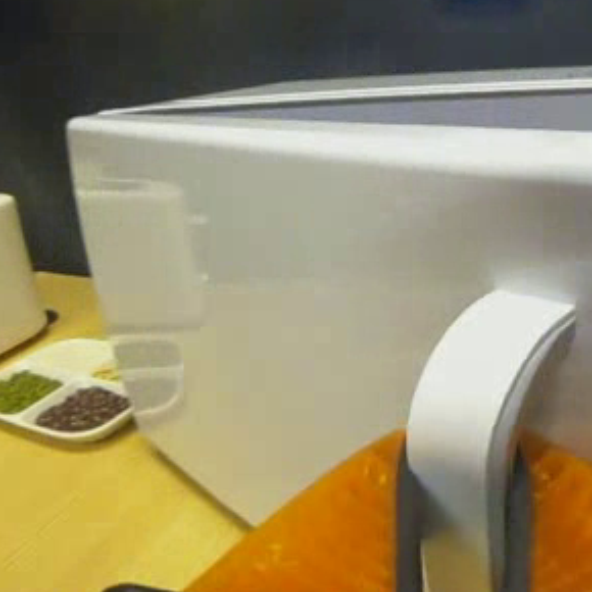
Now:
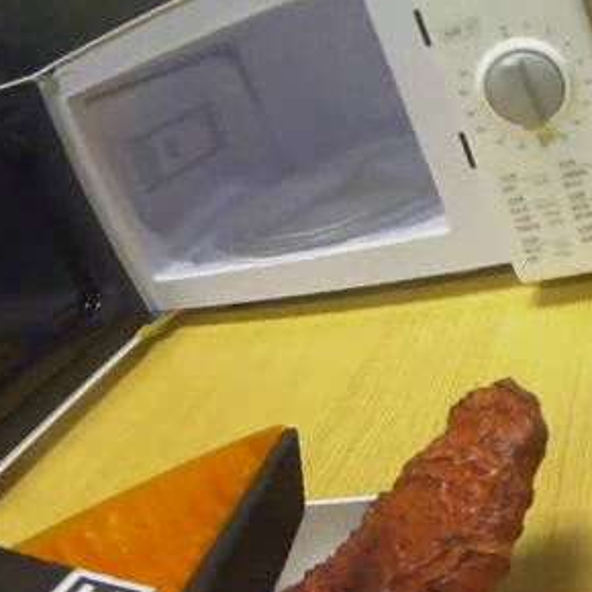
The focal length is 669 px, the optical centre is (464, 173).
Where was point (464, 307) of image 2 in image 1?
out of view
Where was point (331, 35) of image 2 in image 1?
hidden
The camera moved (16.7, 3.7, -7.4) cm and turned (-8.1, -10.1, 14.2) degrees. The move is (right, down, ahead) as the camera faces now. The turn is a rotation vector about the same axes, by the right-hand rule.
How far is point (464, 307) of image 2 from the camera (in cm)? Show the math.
In image 1: out of view, so can't triangulate
Depth by eye ≈ 38.5 cm
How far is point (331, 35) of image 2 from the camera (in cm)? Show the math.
In image 1: hidden, so can't triangulate
Depth by eye ≈ 37.1 cm
